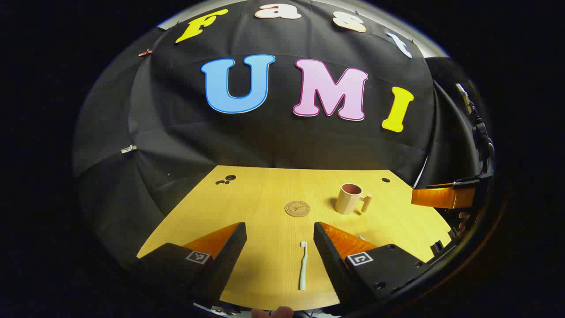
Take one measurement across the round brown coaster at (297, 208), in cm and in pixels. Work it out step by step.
Real size ~ 9.0 cm
Edge pixels: (284, 208), (310, 208)
Size in pixels = 310 - 284 = 26 px
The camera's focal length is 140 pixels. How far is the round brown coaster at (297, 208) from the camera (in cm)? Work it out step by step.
Depth = focal length * real size / size in pixels = 140 * 9.0 / 26 = 48.5 cm
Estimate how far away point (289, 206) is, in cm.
47.7
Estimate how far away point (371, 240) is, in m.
0.307
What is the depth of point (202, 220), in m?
0.365
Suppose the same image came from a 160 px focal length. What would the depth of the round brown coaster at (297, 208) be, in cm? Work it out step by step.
Depth = focal length * real size / size in pixels = 160 * 9.0 / 26 = 55.4 cm
